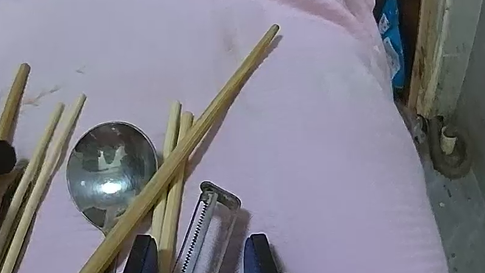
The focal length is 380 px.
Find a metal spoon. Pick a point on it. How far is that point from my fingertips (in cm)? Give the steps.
Where the fingertips would meet: pixel (199, 252), depth ≈ 12.9 cm
Metal spoon: pixel (114, 161), depth ≈ 15.2 cm
Forward = object depth − fingertip depth = 15.2 − 12.9 = 2.3 cm
Right of the fingertips ≈ -3.5 cm
Down from the fingertips ≈ -3.1 cm
Straight-line distance = √(forward² + right² + down²) = √(2.3² + (-3.5)² + (-3.1)²) = 5.2 cm
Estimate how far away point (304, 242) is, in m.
0.123
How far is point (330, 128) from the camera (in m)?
0.150
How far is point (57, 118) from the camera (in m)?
0.211
